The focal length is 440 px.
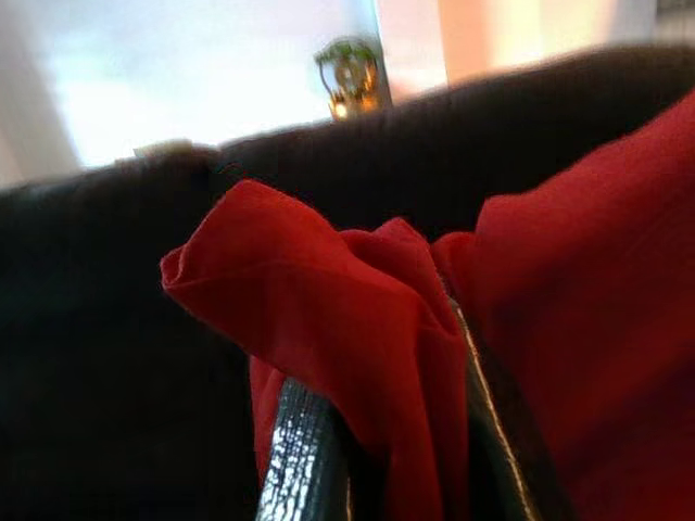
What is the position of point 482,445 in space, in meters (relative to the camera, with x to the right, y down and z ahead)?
(0.016, 0.022, 0.053)

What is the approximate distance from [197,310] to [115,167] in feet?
2.171

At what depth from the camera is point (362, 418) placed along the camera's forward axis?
0.181 ft

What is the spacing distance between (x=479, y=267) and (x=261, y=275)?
4.2cm

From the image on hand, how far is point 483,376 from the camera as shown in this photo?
0.062 meters

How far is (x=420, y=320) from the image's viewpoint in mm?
60

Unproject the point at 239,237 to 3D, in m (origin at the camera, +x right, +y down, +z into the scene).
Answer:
(-0.016, -0.003, 0.061)

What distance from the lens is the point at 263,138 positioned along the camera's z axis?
1.981 ft

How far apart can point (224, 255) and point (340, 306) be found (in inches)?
0.71

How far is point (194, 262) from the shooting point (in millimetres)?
61

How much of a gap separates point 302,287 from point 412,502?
0.098ft

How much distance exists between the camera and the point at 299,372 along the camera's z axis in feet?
0.191

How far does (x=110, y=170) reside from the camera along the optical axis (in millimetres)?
625

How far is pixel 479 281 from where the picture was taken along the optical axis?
0.078 meters

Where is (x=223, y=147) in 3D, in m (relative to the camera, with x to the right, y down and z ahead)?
(-0.181, -0.159, 0.624)

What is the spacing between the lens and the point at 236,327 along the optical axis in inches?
2.39
